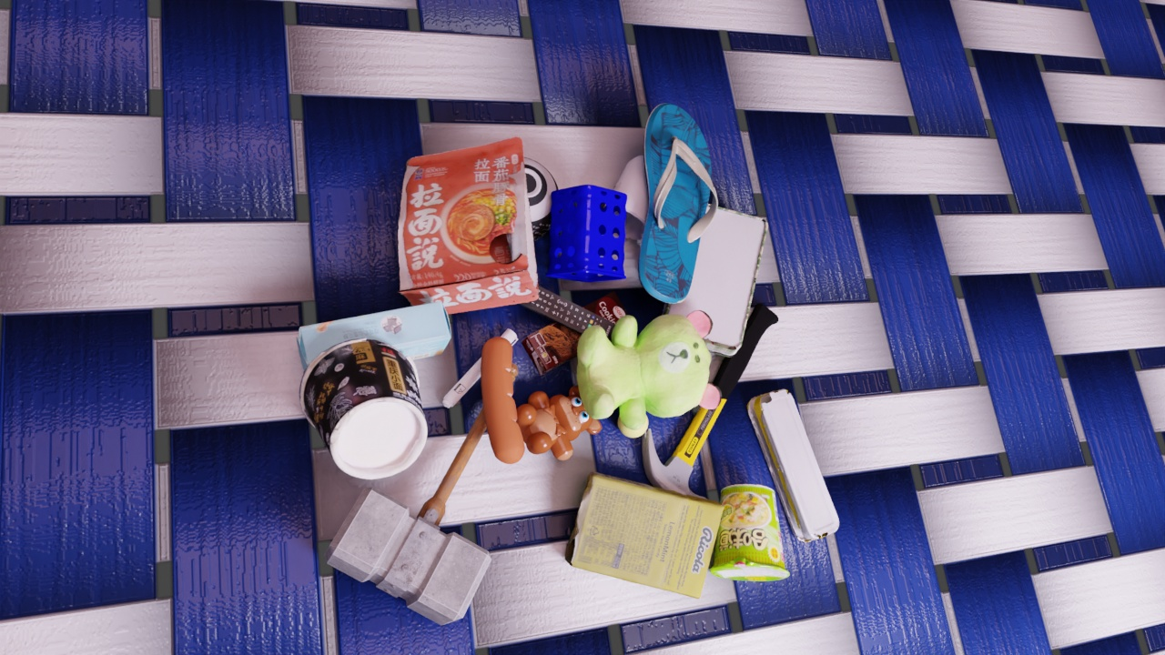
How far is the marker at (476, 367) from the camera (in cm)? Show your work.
Edge pixels: (515, 331), (443, 406)
Physical span parallel to the image plane ≈ 13.2 cm
Span in the image = sqrt((515 - 443)^2 + (406 - 331)^2) = 104 px
Focal length ≈ 840 px
Distance = focal length * physical span / span in the image = 840 * 13.2 / 104 = 106.6 cm
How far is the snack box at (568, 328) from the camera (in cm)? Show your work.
Edge pixels: (523, 305), (619, 305)
Physical span parallel to the image plane ≈ 12.8 cm
Span in the image = 619 - 523 = 96 px
Distance = focal length * physical span / span in the image = 840 * 12.8 / 96 = 112.0 cm
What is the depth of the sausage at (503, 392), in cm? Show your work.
Edge pixels: (494, 337), (507, 464)
Physical span parallel to the image plane ≈ 15.5 cm
Span in the image = sqrt((507 - 494)^2 + (464 - 337)^2) = 128 px
Distance = focal length * physical span / span in the image = 840 * 15.5 / 128 = 101.7 cm
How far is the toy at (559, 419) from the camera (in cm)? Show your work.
Edge pixels: (523, 440), (581, 400)
Physical span parallel to the image plane ≈ 8.9 cm
Span in the image = sqrt((581 - 523)^2 + (440 - 400)^2) = 70 px
Distance = focal length * physical span / span in the image = 840 * 8.9 / 70 = 106.8 cm
